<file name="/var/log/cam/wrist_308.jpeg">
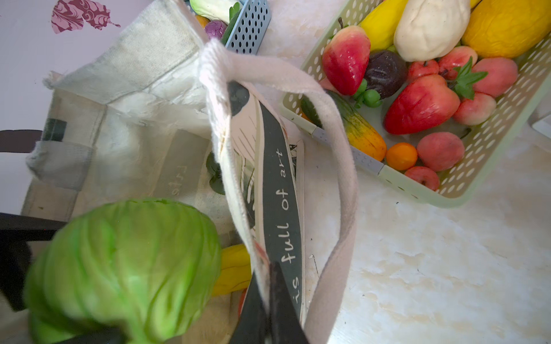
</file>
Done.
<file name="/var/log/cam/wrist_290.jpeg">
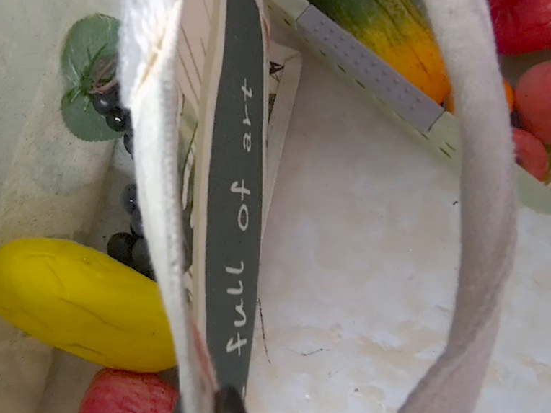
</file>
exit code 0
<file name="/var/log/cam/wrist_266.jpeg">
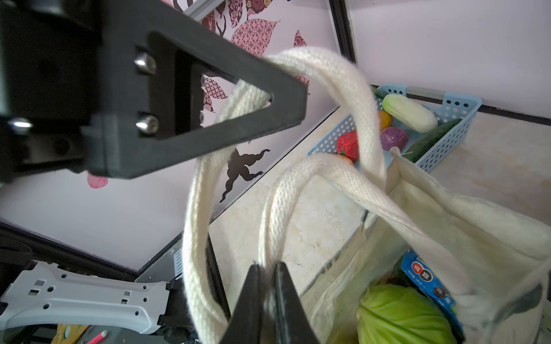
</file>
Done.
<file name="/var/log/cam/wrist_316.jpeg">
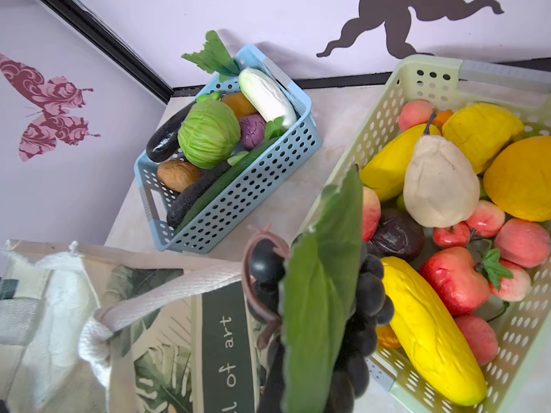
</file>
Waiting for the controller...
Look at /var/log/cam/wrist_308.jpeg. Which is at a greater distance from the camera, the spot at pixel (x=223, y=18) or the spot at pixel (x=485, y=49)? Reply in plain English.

Of the spot at pixel (x=223, y=18) and the spot at pixel (x=485, y=49), the one farther from the camera is the spot at pixel (x=223, y=18).

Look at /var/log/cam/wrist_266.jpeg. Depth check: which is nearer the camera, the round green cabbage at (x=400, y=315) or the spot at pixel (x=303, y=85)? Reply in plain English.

Of the round green cabbage at (x=400, y=315) and the spot at pixel (x=303, y=85), the shallower in depth is the spot at pixel (x=303, y=85).

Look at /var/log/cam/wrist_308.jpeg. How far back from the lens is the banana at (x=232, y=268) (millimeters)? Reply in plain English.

Measured from the camera, the banana at (x=232, y=268) is 243 millimetres away.

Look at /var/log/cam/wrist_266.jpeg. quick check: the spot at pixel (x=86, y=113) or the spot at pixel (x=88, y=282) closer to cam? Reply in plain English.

When the spot at pixel (x=86, y=113) and the spot at pixel (x=88, y=282) are compared by distance to the camera, the closer is the spot at pixel (x=86, y=113).

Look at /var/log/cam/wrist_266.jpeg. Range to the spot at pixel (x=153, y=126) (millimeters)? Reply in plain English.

Looking through the camera, the spot at pixel (x=153, y=126) is about 81 millimetres away.

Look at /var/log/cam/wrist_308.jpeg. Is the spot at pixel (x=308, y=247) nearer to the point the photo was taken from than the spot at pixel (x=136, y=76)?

No

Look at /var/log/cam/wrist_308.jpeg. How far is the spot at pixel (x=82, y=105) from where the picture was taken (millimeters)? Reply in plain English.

From the lens, the spot at pixel (x=82, y=105) is about 161 millimetres away.

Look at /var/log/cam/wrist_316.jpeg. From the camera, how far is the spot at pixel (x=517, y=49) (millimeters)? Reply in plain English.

Along the camera's viewing axis, the spot at pixel (x=517, y=49) is 318 millimetres out.

